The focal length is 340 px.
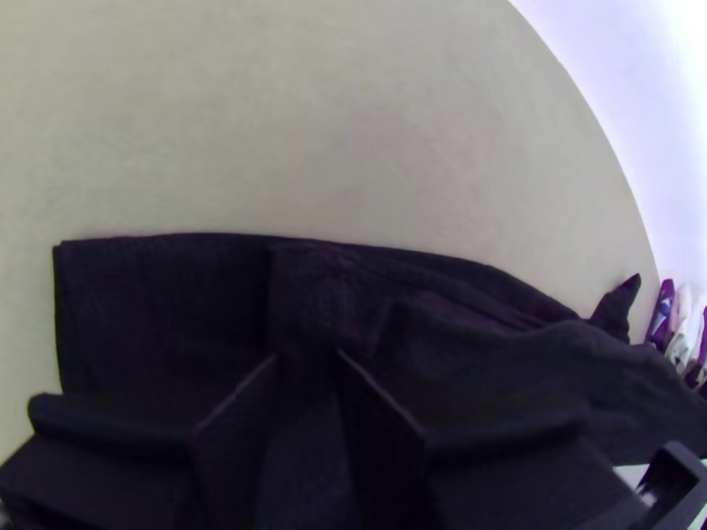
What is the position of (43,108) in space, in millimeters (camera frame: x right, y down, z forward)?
(-121, -66, 81)

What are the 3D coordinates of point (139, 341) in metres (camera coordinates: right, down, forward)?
(-0.076, 0.028, 0.102)

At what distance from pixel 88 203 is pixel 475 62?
0.23m

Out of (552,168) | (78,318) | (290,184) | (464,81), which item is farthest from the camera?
(552,168)

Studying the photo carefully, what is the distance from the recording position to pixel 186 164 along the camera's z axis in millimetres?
113

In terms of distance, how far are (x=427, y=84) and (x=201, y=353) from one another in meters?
0.17

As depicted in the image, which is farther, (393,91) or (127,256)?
(393,91)

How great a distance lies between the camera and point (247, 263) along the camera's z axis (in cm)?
12.1

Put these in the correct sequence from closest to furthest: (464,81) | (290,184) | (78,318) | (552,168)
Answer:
(78,318) → (290,184) → (464,81) → (552,168)

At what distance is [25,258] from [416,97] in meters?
0.20

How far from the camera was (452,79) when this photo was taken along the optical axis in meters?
0.17

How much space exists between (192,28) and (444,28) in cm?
14.6

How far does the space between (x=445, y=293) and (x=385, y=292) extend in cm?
3.6

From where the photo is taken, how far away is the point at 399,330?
0.15m

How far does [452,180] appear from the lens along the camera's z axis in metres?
0.17

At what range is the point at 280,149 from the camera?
0.425 ft

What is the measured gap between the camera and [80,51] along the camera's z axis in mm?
85

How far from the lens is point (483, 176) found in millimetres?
183

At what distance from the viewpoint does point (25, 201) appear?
82mm

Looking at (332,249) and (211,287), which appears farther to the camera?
(332,249)

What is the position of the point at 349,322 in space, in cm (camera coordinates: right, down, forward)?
(-0.2, 2.4, 13.9)

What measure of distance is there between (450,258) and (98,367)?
0.546 ft

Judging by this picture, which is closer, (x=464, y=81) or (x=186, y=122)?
(x=186, y=122)
